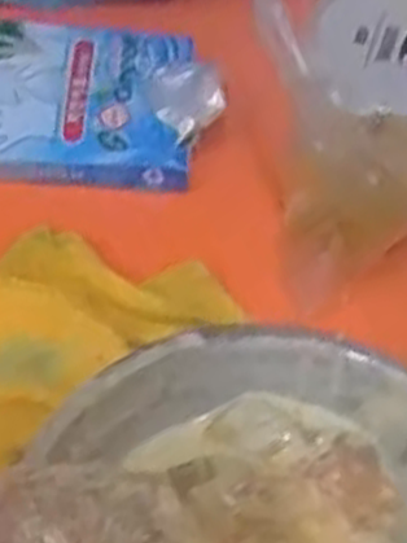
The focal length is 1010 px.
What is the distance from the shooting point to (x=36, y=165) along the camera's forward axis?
1.987 ft

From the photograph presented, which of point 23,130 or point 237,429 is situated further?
point 23,130

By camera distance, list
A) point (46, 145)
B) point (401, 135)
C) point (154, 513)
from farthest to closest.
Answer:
point (46, 145) > point (401, 135) > point (154, 513)

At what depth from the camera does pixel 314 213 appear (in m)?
0.543

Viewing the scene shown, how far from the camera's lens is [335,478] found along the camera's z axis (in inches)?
19.26

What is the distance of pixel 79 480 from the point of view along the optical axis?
37.0 centimetres

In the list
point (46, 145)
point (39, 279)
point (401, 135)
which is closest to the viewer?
point (401, 135)

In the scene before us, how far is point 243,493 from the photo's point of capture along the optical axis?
48.7 centimetres

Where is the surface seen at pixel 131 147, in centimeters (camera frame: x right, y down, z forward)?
(-4.4, -7.6, 61.7)

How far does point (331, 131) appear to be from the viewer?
0.488m

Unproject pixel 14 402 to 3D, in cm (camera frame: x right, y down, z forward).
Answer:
(-9.8, 6.8, 51.8)

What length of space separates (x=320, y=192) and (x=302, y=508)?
0.523ft

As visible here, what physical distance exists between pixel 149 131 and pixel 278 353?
0.187 m

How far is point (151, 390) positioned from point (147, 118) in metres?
0.196

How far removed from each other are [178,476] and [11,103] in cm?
26.6

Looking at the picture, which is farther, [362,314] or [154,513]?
[362,314]

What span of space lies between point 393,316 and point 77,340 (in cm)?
18.4

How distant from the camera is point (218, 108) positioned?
61.8cm

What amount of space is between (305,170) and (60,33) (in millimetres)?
231

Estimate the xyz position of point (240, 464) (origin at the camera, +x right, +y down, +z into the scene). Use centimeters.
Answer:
(1.7, 9.3, 49.3)

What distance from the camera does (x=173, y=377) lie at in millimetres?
492

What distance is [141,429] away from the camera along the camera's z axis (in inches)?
19.66
